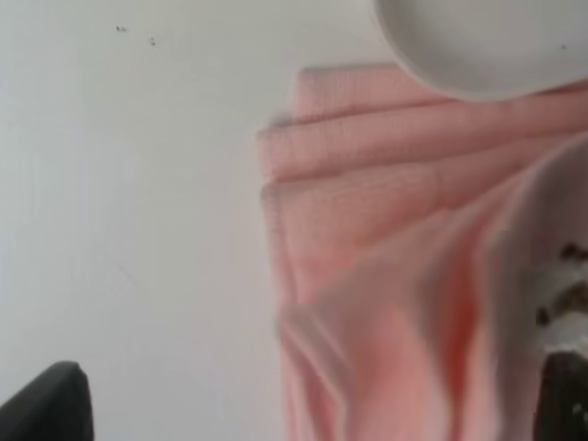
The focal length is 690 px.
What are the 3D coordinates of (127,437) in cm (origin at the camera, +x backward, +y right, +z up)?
(-23.2, -5.5, -7.2)

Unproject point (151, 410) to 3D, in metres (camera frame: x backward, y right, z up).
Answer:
(-0.229, -0.047, -0.063)

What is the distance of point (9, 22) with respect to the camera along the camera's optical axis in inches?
7.34

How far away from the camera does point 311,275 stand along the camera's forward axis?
0.216m

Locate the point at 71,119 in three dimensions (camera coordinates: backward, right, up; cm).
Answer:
(-19.6, -6.4, 2.9)

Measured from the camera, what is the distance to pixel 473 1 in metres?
0.193

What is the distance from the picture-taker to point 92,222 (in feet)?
0.680

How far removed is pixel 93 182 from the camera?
0.203m

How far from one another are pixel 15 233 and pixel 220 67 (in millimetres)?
79

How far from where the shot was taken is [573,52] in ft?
0.653

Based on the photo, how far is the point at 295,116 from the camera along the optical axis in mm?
201

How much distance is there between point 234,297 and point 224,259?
1.3cm

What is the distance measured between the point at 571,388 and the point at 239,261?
0.422 ft

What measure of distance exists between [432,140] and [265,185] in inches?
2.02

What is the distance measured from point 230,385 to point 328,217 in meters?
0.066

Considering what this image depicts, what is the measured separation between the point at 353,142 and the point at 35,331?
0.115 meters

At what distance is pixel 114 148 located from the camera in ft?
0.656

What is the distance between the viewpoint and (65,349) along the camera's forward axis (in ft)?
0.723
